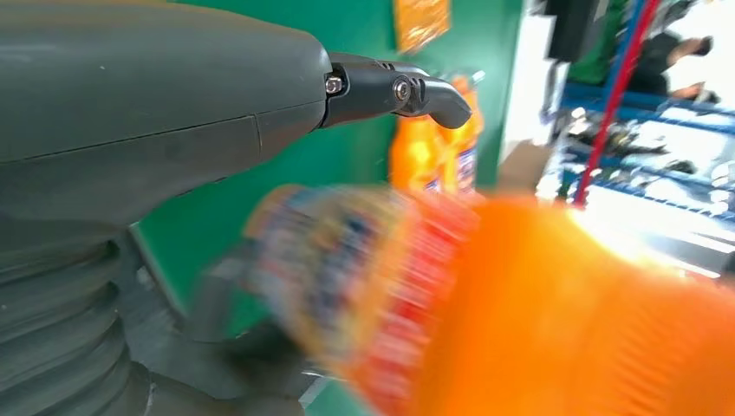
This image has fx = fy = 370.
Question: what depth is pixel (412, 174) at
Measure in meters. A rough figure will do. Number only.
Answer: 0.48

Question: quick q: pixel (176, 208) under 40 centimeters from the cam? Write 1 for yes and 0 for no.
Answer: 1

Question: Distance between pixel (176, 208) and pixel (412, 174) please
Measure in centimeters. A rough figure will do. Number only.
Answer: 28

